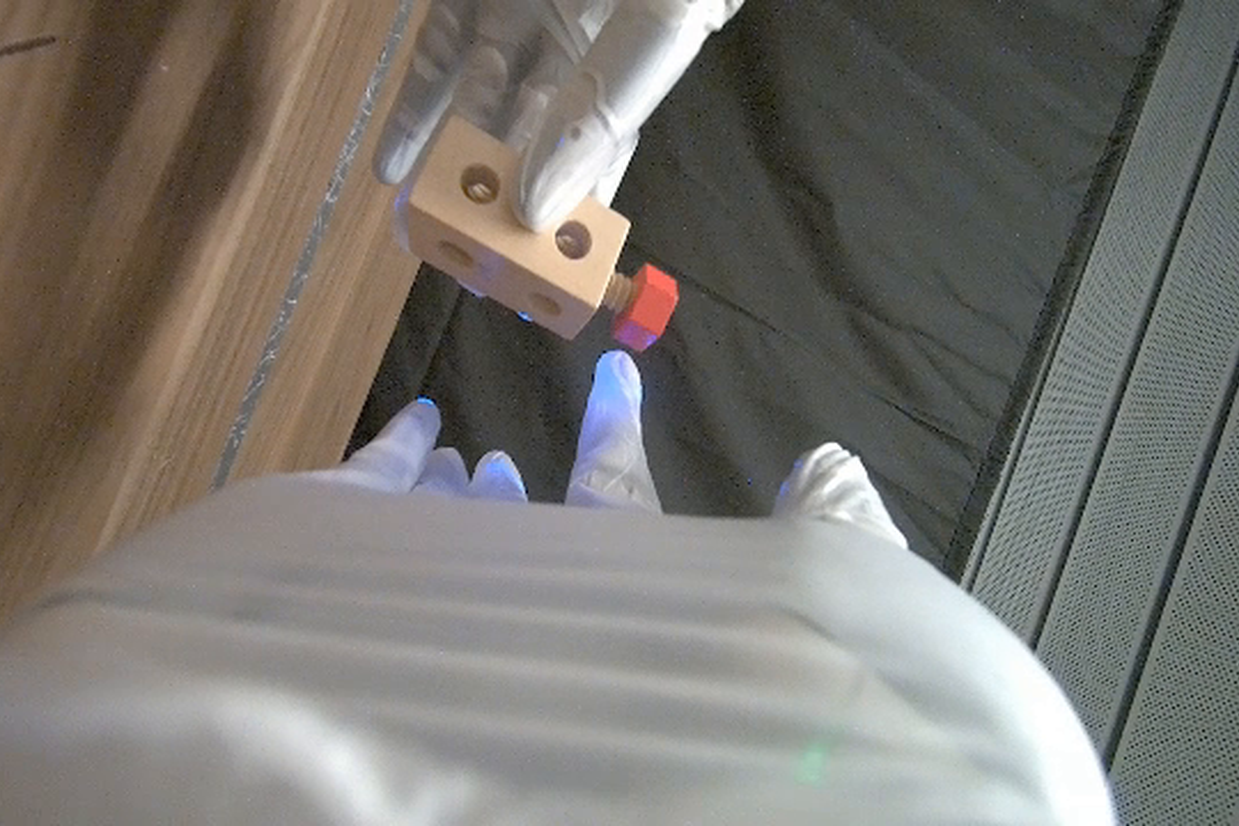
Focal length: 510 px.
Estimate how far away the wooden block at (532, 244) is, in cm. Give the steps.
Actual size ~ 6.3 cm
Endpoints: (418, 175), (604, 288)
Size in the image = sqrt((604 - 418)**2 + (288 - 175)**2) = 218 px
Depth = focal length * actual size / size in the image = 510 * 6.3 / 218 = 14.7 cm
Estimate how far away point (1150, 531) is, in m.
1.27
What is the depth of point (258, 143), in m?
0.24
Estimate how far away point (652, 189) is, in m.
0.64
